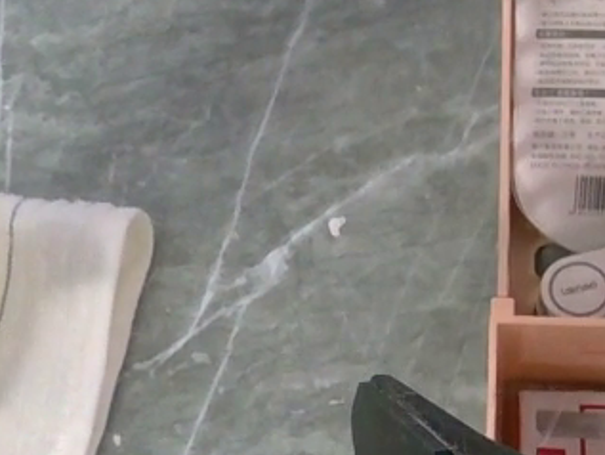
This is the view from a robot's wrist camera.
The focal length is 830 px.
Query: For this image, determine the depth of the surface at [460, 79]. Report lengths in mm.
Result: 401
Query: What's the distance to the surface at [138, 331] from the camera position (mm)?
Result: 389
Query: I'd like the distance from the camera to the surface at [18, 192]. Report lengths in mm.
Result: 440
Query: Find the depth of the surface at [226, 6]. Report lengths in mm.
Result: 452
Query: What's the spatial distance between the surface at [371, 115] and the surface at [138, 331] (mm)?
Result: 151
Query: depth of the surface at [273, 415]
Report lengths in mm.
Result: 359
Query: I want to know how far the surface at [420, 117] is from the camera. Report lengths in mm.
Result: 398
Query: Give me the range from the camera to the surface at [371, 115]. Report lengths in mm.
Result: 405
